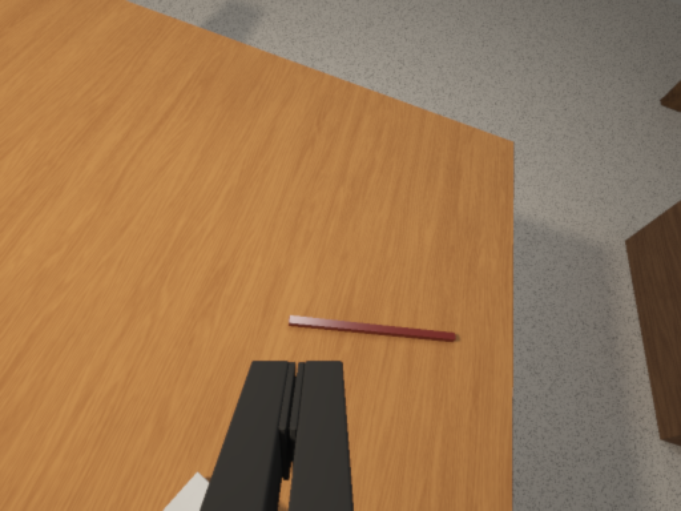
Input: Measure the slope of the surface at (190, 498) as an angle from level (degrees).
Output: 0
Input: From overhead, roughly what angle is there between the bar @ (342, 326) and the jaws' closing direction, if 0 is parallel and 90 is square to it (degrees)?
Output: 0
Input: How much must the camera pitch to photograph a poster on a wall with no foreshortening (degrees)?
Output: 55
